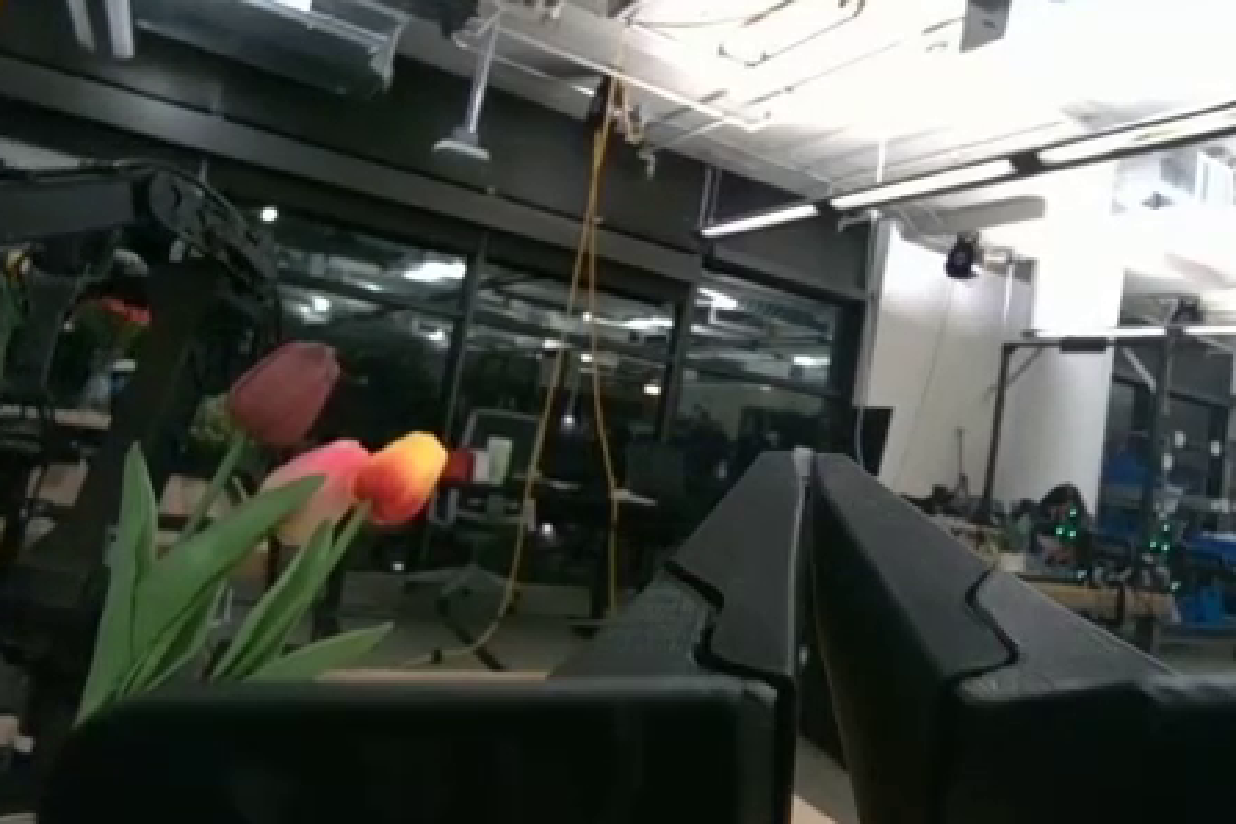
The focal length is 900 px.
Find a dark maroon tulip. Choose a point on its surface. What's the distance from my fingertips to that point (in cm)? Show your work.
Where the fingertips would meet: pixel (827, 497), depth: about 10.9 cm
Dark maroon tulip: pixel (280, 394), depth: about 37.8 cm
Ahead = object depth - fingertip depth = 37.8 - 10.9 = 26.9 cm
Right of the fingertips: about -20.5 cm
Down from the fingertips: about 0.2 cm
Distance = sqrt(ahead^2 + right^2 + down^2) = sqrt(26.9^2 + (-20.5)^2 + 0.2^2) = 33.8 cm
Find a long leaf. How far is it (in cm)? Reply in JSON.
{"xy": [322, 656], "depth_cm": 33.9}
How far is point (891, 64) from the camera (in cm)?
376.4
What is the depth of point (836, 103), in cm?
418.5
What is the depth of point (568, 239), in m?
4.91
